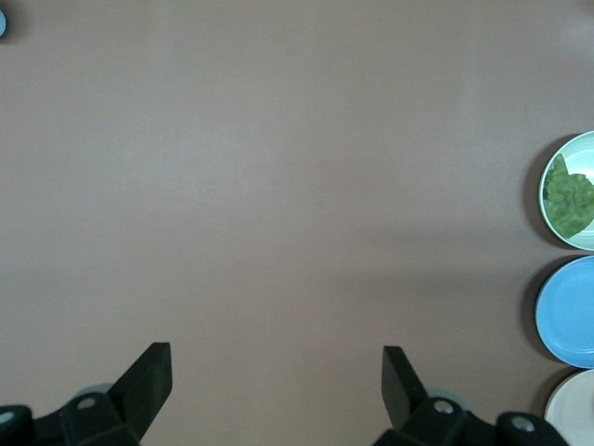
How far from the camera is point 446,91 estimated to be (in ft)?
1.96

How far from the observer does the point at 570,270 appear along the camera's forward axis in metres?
0.60

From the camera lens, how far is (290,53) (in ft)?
1.95

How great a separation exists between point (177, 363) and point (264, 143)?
0.42m

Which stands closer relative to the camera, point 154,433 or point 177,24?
point 177,24

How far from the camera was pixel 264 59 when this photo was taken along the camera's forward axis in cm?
59.6

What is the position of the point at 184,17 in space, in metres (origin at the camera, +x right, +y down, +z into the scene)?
(-0.192, -0.348, 0.592)

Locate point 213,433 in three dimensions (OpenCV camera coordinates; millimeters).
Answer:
(-157, 373, 645)

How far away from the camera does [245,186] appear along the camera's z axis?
61.4 centimetres

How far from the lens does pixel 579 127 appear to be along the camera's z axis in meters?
0.60

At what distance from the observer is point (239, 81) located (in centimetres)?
60.0

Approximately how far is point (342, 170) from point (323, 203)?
2.57 inches

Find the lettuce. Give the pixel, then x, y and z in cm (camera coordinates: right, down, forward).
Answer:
[568, 194], at (44.6, -5.4, 59.2)

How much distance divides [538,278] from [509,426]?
2.089 ft

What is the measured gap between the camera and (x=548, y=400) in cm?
61.2

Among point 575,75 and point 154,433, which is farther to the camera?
point 154,433

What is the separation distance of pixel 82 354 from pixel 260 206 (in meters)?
0.42
